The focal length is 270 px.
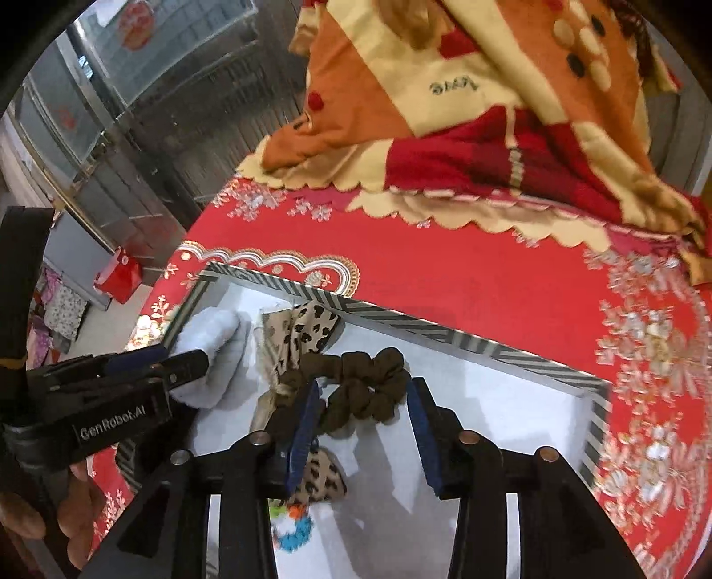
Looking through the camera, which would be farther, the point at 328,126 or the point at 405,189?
the point at 328,126

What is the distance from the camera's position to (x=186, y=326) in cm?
18.8

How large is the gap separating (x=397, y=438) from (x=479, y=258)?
154 mm

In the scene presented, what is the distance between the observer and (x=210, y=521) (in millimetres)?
148

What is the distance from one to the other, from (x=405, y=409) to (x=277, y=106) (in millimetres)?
659

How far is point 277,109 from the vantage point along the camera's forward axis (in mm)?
483

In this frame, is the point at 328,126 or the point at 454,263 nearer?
the point at 454,263

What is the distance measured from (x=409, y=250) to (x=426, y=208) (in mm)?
52

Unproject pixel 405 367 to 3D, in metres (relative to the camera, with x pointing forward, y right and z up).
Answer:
(0.177, 0.030, -0.034)

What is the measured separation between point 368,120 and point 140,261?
2.298 m

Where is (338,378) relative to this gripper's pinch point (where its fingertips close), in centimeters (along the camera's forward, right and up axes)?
(3.5, -1.4, -0.2)

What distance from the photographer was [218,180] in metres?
0.758

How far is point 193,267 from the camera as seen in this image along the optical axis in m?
0.288

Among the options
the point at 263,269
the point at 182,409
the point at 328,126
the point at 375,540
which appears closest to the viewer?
the point at 375,540

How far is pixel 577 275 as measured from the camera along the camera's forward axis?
18.0cm

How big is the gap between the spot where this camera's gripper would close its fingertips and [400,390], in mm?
38

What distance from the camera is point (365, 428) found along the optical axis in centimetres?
16.5

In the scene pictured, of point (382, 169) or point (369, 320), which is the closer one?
point (369, 320)

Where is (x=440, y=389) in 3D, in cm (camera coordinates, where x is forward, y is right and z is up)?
(16.5, 5.2, -4.6)

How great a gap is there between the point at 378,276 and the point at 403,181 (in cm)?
11.5

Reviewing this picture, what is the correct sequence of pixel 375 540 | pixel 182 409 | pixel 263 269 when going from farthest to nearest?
pixel 263 269 > pixel 182 409 > pixel 375 540

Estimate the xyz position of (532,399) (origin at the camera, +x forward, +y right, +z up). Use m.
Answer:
(0.146, 0.112, -0.054)

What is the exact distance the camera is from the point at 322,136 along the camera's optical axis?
299 millimetres

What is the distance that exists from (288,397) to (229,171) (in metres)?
0.832

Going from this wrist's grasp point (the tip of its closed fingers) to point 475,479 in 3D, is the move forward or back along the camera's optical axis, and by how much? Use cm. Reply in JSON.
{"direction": "back", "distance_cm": 7.1}

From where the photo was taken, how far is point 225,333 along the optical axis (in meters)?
0.187

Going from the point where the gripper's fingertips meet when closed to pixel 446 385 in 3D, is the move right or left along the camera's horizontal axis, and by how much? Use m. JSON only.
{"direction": "right", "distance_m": 0.055}
